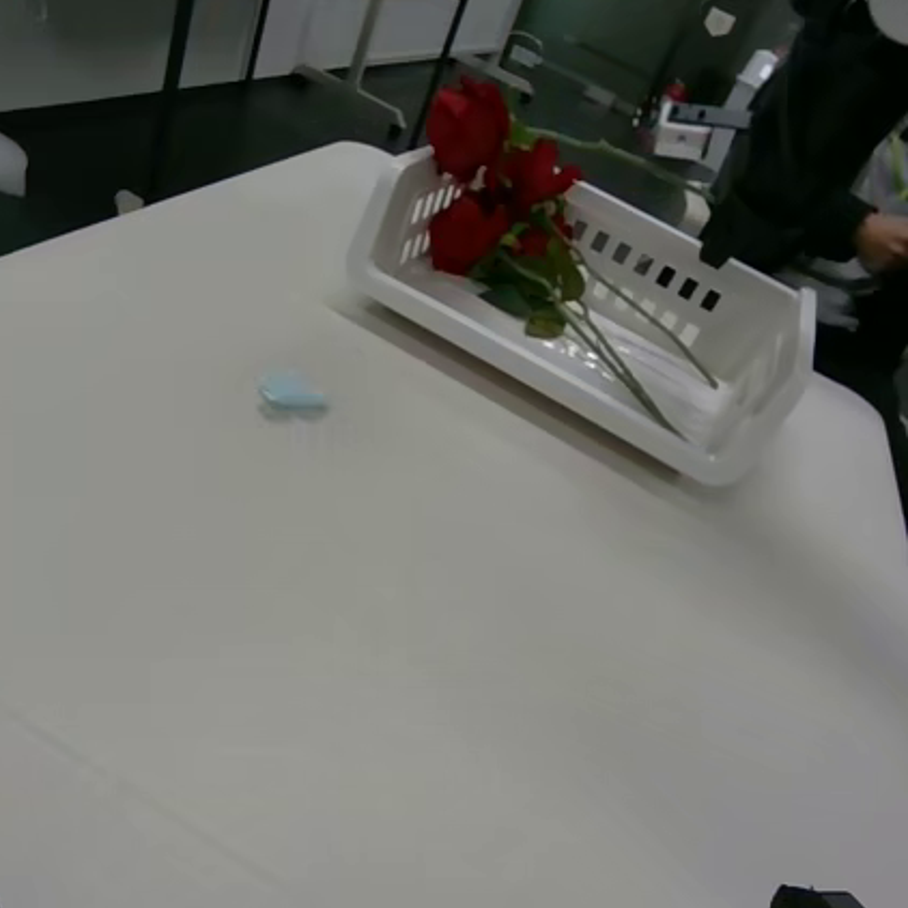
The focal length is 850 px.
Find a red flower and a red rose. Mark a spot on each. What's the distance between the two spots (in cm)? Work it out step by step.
Red flower: pixel (465, 132), depth: about 71.0 cm
Red rose: pixel (536, 175), depth: about 77.4 cm
Offset across the image: about 7.2 cm
Depth offset = 77.4 - 71.0 = 6.4 cm
Distance = sqrt(offset across the image^2 + depth offset^2) = sqrt(7.2^2 + 6.4^2) = 9.6 cm
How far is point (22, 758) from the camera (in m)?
0.334
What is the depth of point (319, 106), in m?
3.539
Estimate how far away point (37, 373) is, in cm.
51.5
